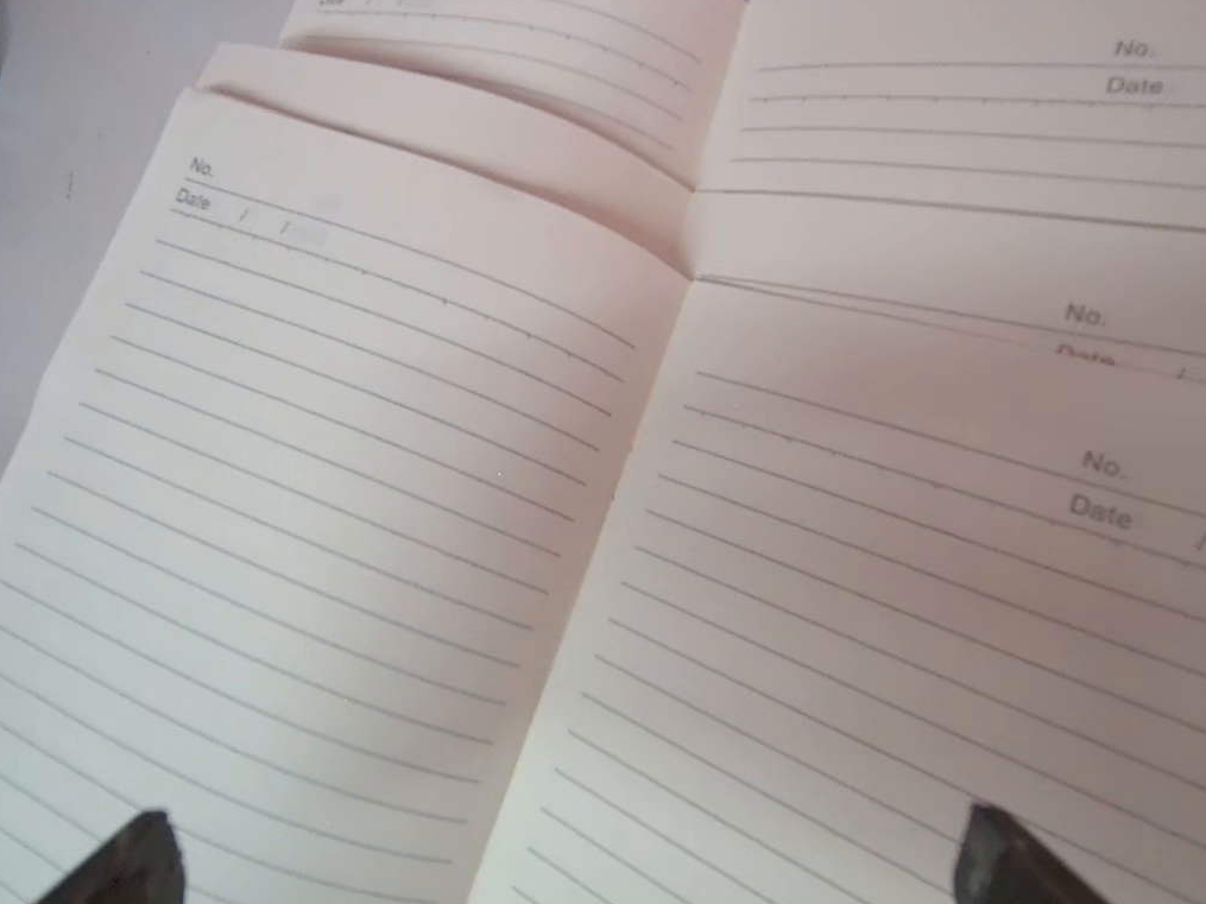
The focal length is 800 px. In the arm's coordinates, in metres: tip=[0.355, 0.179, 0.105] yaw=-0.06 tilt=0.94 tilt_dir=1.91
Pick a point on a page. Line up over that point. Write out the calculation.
Page: pixel (1098, 598)
Going straight down, the gripper lands at: (780, 805)
Gap right in the image ≈ 0.064 m
Gap up in the image ≈ 0.036 m
Image right, in the arm's axes = (cos(yaw), sin(yaw)) = (cos(-0.06), sin(-0.06)) = (0.998, -0.060)
Image up, in the arm's axes = (-sin(yaw), cos(yaw)) = (0.060, 0.998)
Move = gap right · image right + gap up · image up = 0.064 · (0.998, -0.060) + 0.036 · (0.060, 0.998) = (0.066, 0.032) m
Target = tip + move = (0.355, 0.179) + (0.066, 0.032) = (0.421, 0.211) m
Length of the move = √(0.066² + 0.032²) = 0.073 m
Lined up already (within 0.02 m)? 0.073 ≥ 0.02, so no
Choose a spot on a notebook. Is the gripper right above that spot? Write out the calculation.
Notebook: pixel (582, 524)
Going straight down, the gripper lands at: (780, 805)
Gap right in the image ≈ -0.045 m
Gap up in the image ≈ 0.060 m
Image right, in the arm's axes = (cos(yaw), sin(yaw)) = (cos(-0.06), sin(-0.06)) = (0.998, -0.060)
Image up, in the arm's axes = (-sin(yaw), cos(yaw)) = (0.060, 0.998)
Move = gap right · image right + gap up · image up = -0.045 · (0.998, -0.060) + 0.060 · (0.060, 0.998) = (-0.041, 0.063) m
Target = tip + move = (0.355, 0.179) + (-0.041, 0.063) = (0.314, 0.242) m
Length of the move = √((-0.041)² + 0.063²) = 0.075 m
Lined up (within 0.02 m)? 0.075 ≥ 0.02, so no
